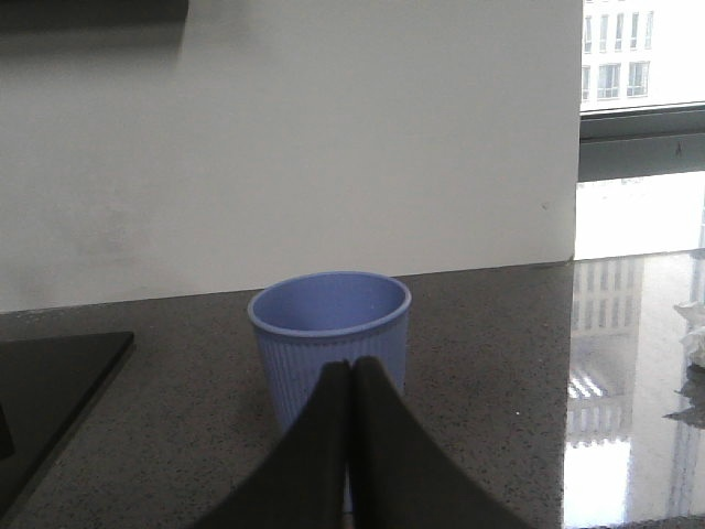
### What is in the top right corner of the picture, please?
A window

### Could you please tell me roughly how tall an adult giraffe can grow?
An adult giraffe can grow to roughly 5 metres tall.

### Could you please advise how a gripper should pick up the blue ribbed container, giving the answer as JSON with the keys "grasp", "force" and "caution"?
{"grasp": "pinch the rim with one finger inside and one outside", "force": "gentle", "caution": "keep it upright in case there is something inside"}

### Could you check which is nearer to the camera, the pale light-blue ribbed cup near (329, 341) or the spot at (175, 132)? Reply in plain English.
Pretty sure it's the pale light-blue ribbed cup near (329, 341).

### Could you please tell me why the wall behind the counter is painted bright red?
The wall is actually a plain whitish grey, not bright red.

